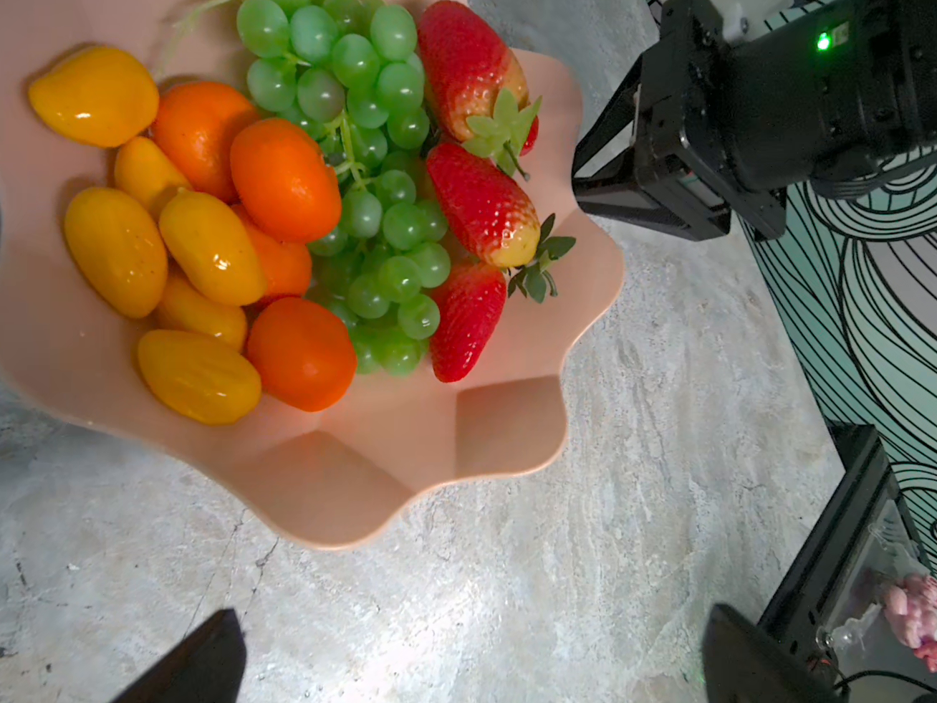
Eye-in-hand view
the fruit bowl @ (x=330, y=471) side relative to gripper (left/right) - Left.
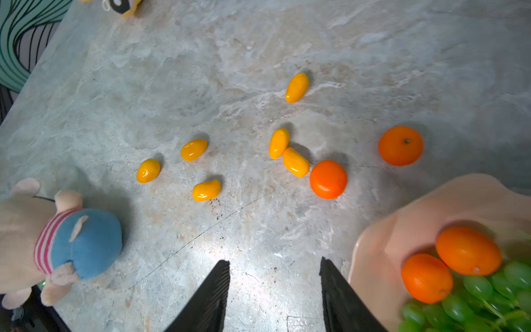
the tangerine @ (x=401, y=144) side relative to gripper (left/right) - Right.
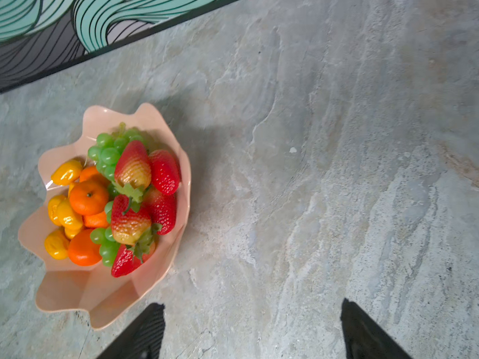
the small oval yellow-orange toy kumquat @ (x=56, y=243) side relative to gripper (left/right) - Left.
